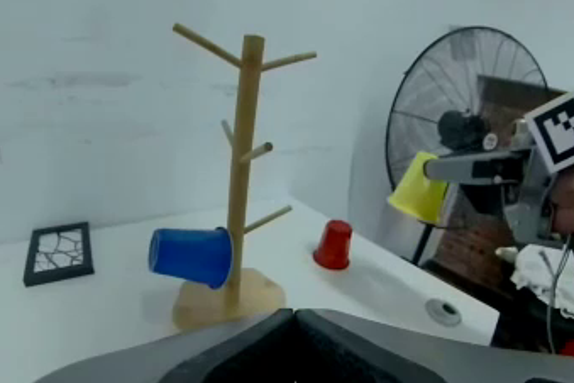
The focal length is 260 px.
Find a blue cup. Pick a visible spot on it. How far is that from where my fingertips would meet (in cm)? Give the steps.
Where the fingertips would meet: pixel (306, 304), depth: about 11.0 cm
Blue cup: pixel (190, 255), depth: about 25.0 cm
Forward = object depth - fingertip depth = 25.0 - 11.0 = 14.0 cm
Right of the fingertips: about -11.0 cm
Down from the fingertips: about 1.8 cm
Straight-line distance = sqrt(forward^2 + right^2 + down^2) = sqrt(14.0^2 + (-11.0)^2 + 1.8^2) = 17.9 cm
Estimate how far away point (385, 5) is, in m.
0.784
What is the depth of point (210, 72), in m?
0.505
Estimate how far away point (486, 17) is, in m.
1.175
